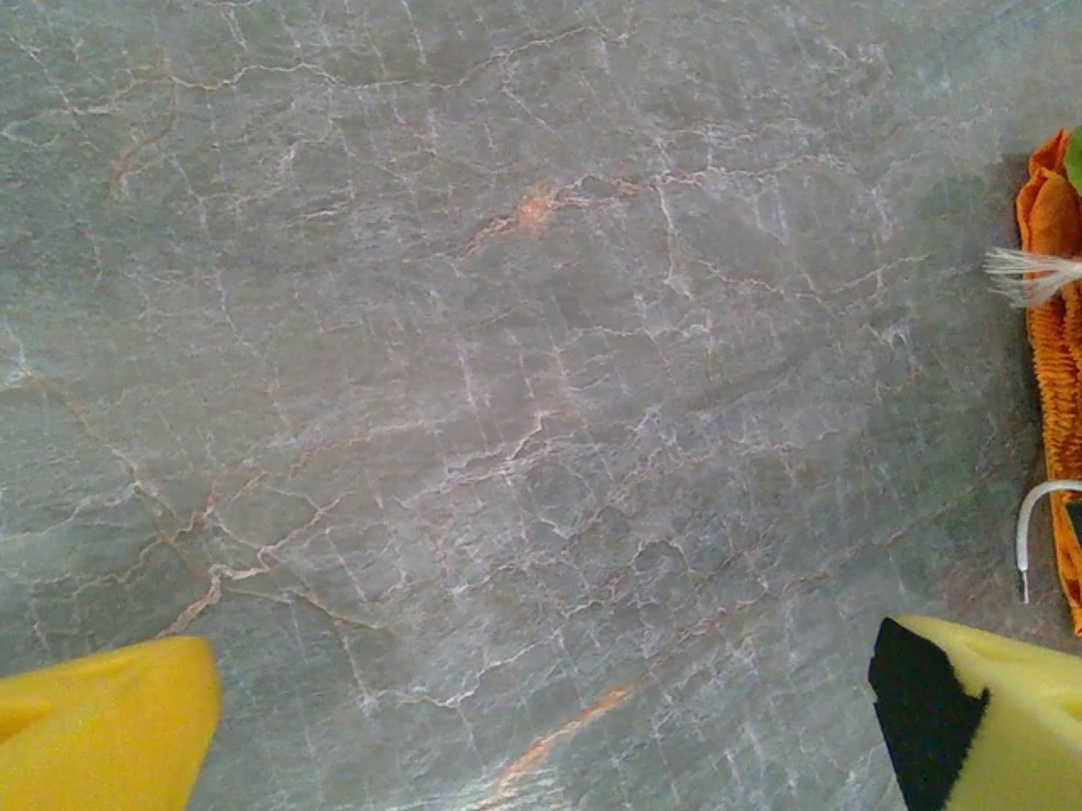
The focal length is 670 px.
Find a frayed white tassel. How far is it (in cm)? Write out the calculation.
Position in the image: (1008, 269)
Edge pixels: (1027, 306), (1036, 255)
Size in the image = sqrt((1036 - 1027)^2 + (306 - 255)^2) = 52 px
Real size: about 3.1 cm
Depth = focal length * real size / size in the image = 670 * 3.1 / 52 = 39.9 cm
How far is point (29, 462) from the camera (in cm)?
15.3
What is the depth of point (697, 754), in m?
0.233
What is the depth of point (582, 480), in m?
0.226
